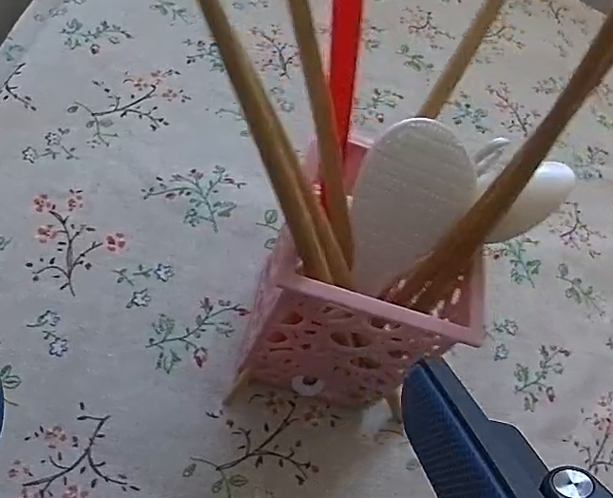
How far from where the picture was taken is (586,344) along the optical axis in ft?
1.137

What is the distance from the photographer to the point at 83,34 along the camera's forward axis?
347 mm

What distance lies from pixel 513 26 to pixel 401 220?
1.354 ft

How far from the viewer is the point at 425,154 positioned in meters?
0.210

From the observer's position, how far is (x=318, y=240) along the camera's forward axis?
19.8 cm

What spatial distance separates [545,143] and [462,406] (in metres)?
0.122

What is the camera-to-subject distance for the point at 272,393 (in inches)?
10.79

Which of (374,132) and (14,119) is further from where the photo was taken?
(374,132)

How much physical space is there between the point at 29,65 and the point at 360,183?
0.228 metres

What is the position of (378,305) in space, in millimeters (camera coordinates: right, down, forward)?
(24, 19, 195)

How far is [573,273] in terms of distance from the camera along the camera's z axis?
373mm

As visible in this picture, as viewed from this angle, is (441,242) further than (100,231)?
No

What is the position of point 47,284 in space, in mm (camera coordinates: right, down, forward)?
(-125, 19, 265)

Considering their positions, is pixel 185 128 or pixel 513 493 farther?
pixel 185 128

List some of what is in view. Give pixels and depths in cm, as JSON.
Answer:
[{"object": "pink lattice basket", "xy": [364, 335], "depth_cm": 21.8}, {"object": "red utensil", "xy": [345, 45], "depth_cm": 21.1}, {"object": "floral tablecloth", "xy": [98, 206], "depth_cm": 29.7}]

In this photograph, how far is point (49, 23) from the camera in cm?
33.8

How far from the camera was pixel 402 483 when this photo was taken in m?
0.268

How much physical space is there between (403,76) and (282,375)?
0.270 m
